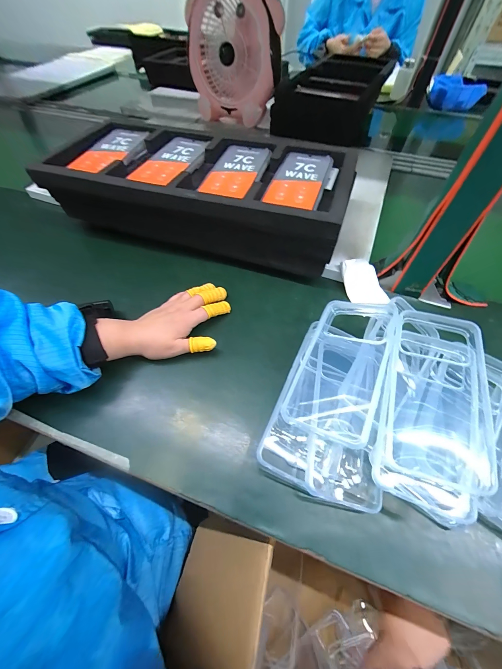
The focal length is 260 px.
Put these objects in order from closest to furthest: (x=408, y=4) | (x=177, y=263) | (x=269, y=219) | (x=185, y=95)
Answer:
1. (x=269, y=219)
2. (x=177, y=263)
3. (x=185, y=95)
4. (x=408, y=4)

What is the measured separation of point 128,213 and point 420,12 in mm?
1563

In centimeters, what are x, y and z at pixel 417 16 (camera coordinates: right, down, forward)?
(67.4, -129.2, 107.0)

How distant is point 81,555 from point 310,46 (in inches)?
71.51

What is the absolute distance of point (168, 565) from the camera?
1.238ft

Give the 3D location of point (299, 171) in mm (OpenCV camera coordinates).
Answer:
(76, -258, 417)

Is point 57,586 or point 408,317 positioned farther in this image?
point 408,317

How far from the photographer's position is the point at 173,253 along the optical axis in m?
0.461

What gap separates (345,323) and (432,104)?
1.098 meters

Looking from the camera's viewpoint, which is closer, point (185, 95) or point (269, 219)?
point (269, 219)

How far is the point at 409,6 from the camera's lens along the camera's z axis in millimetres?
1043

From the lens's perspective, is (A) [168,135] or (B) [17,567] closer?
(B) [17,567]

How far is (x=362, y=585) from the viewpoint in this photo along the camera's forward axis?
0.470 meters

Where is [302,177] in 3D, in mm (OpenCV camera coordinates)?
(80, -242, 409)

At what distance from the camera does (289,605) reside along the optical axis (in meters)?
0.473

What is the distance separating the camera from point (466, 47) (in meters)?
1.308

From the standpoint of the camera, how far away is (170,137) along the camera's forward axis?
481 mm

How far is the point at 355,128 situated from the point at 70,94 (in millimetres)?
986

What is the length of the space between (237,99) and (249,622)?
1.021m

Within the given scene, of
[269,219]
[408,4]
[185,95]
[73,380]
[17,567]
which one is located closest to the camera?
[17,567]

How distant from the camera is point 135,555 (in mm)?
324

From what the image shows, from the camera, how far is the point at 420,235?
1.096ft

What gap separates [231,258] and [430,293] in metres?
0.312
